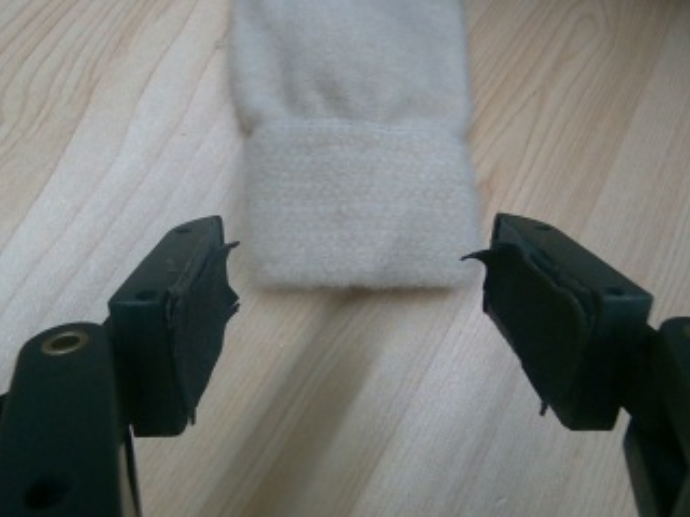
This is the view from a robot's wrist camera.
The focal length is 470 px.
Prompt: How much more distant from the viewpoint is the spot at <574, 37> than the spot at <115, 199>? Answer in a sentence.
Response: The distance from the camera to the spot at <574, 37> minus the distance to the spot at <115, 199> comes out to 2.3 inches.

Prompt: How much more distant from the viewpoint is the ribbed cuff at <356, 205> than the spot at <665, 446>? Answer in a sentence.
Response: The distance from the camera to the ribbed cuff at <356, 205> minus the distance to the spot at <665, 446> comes out to 3.0 inches.

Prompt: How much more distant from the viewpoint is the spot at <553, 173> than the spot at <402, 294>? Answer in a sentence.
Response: The distance from the camera to the spot at <553, 173> minus the distance to the spot at <402, 294> comes out to 1.0 inches.

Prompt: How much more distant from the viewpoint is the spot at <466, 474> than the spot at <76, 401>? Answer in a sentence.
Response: The distance from the camera to the spot at <466, 474> minus the distance to the spot at <76, 401> comes out to 3.2 inches.

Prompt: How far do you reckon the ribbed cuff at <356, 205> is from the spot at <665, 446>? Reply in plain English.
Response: Straight-line distance, the ribbed cuff at <356, 205> to the spot at <665, 446>: 3.8 inches.

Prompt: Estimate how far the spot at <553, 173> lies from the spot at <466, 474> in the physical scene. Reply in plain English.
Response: Straight-line distance, the spot at <466, 474> to the spot at <553, 173>: 4.5 inches.

